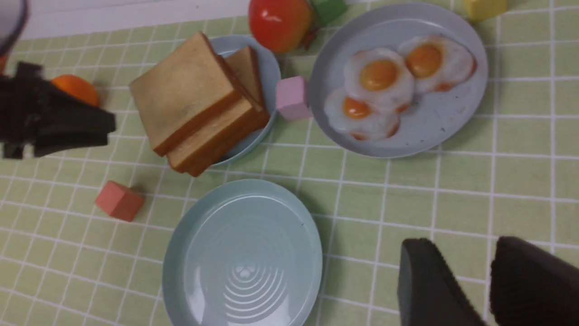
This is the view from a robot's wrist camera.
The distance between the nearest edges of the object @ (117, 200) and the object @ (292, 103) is 8.4in.
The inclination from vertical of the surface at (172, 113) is 83 degrees.
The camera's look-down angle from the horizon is 58 degrees.
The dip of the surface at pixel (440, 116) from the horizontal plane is 5 degrees.
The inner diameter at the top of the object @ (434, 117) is 7.0in.
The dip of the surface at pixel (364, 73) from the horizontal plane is 14 degrees.
